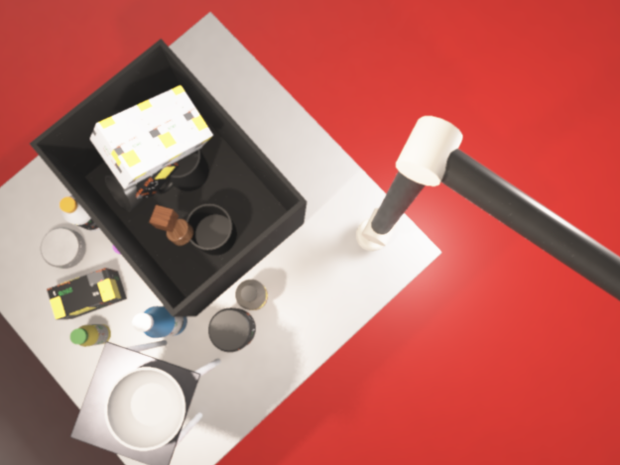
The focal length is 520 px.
the surface at x=114, y=207 range from camera: 1095 mm
est. distance the mug near x=212, y=229 to the surface at x=563, y=391: 1457 mm
spatial distance the cube near x=164, y=218 to the surface at x=220, y=123: 218 mm
the can near x=62, y=248 or the bottle near x=159, y=322 nearer camera: the bottle
the cube near x=164, y=218 camera range: 943 mm
estimated depth of the mug near x=212, y=229: 1091 mm
